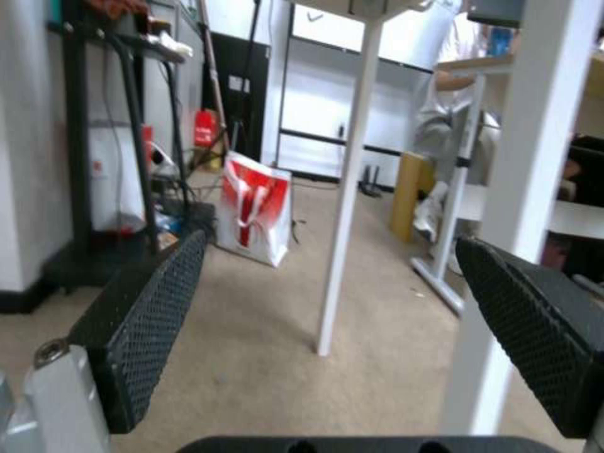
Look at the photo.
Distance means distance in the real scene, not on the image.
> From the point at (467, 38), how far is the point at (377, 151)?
Somewhere around 1.29 metres.
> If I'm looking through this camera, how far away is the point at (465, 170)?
That's 1.27 metres.
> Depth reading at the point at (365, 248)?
Maybe 1.70 metres.
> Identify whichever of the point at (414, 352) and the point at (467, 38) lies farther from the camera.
The point at (467, 38), by depth.
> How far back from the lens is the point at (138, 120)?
The point at (138, 120) sits about 0.87 metres away.
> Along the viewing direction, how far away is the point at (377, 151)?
2.88 metres.
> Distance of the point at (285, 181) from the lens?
1.24 metres, roughly.
